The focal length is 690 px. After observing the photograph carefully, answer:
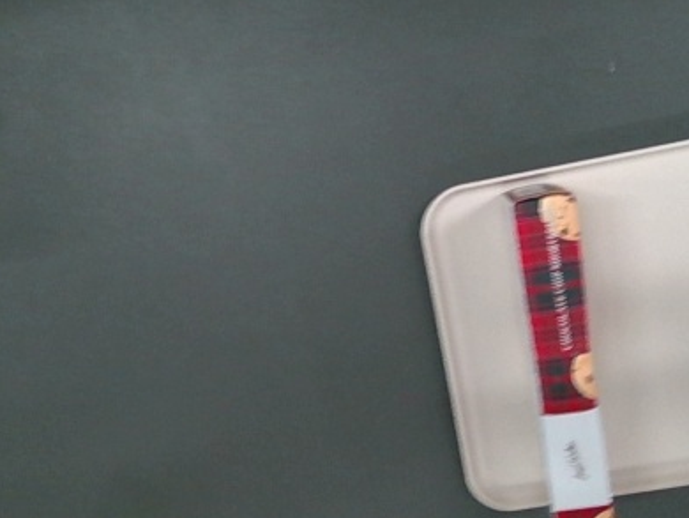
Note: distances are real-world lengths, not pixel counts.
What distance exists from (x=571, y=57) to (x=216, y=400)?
0.378 metres

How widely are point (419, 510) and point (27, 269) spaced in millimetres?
378

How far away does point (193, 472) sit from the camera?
22.52 inches

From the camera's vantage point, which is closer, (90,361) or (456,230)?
(456,230)

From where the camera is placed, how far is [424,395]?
0.541 meters

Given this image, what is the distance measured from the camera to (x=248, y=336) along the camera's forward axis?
55.0cm

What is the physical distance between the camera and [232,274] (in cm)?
54.5

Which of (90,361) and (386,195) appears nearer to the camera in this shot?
(386,195)

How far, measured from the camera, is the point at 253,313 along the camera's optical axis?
1.796 feet

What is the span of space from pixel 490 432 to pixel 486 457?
0.021 m

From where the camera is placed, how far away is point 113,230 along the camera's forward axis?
550mm

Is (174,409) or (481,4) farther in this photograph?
(174,409)

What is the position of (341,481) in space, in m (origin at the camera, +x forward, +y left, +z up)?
(0.559, 0.002, -0.186)

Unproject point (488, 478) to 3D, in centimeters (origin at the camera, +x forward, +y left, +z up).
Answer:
(54.2, -11.7, -17.8)

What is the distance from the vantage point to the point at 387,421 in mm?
548

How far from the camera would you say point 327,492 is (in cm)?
56.1

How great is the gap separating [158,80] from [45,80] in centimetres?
8.9

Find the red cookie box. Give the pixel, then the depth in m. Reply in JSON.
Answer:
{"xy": [560, 352], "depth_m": 0.440}
